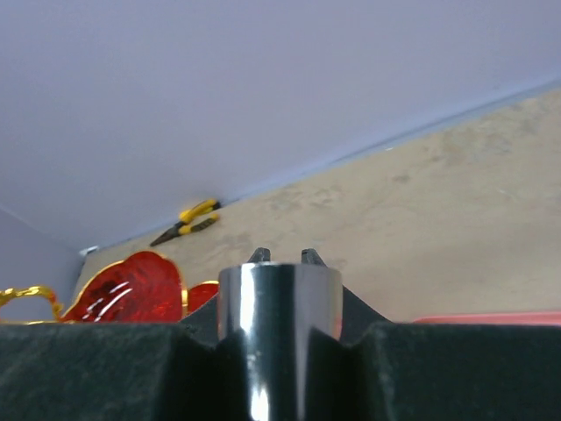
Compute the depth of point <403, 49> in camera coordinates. Close to 52.4 cm.
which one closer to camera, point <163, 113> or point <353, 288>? That would be point <353, 288>.
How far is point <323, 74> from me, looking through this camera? Estimated at 55.6 cm.
